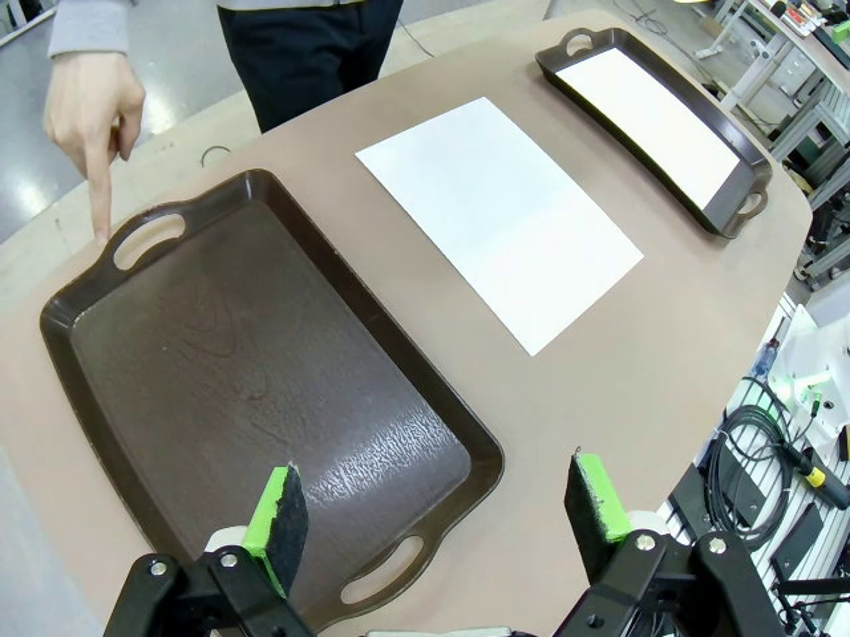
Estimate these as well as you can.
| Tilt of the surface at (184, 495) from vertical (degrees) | 90 |
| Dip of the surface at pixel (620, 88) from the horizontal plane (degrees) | 0 |
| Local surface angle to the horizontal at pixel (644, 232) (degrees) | 0 |
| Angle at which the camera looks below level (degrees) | 66 |
